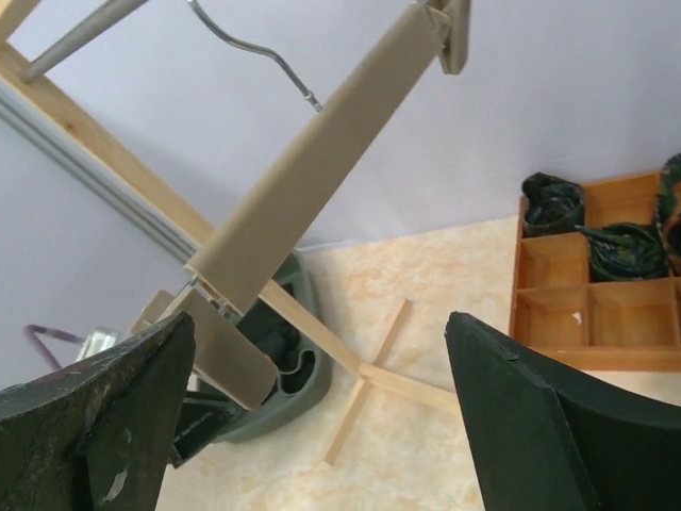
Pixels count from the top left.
Compared to pixel (x=530, y=233), how much farther from the lens is pixel (x=269, y=402)? Roughly is fine. Spell it out. one hundred forty-one millimetres
What's the range from the camera to pixel (x=500, y=129)? Roughly is fine. Spell it out. six hundred thirty-two millimetres
Compare pixel (x=4, y=319) with pixel (x=322, y=490): which one is closer to the camera? pixel (x=322, y=490)
How far does the camera sit from pixel (x=110, y=60)? Roughly is fine. Spell it out. seven hundred twenty-two millimetres
How far into the scene is pixel (x=508, y=269), counting from the camera? Roughly is fine. Spell it out. six hundred eighty-eight millimetres
Straight-line distance, pixel (x=4, y=319) to pixel (x=500, y=129)? Roughly is fine. Spell it out. eight hundred seventy millimetres
Distance between pixel (x=269, y=402) and pixel (x=508, y=269) please
Roughly is fine. Spell it out. four hundred forty-six millimetres
In the actual world, pixel (x=322, y=490) is how far from pixel (x=110, y=60)? Roughly is fine. Spell it out. seven hundred twenty-six millimetres
